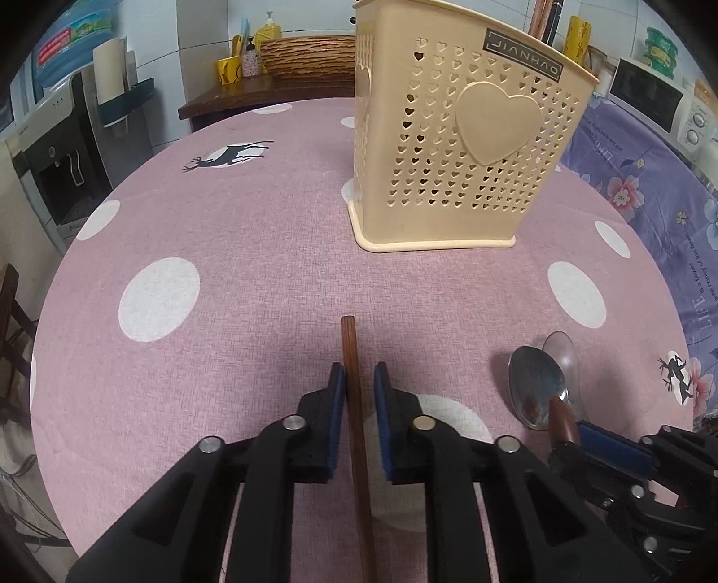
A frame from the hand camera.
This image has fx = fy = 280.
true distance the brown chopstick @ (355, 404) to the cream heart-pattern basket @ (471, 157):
14.2 cm.
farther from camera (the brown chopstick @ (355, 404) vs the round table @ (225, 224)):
The round table.
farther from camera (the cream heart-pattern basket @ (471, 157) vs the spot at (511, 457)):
The cream heart-pattern basket @ (471, 157).
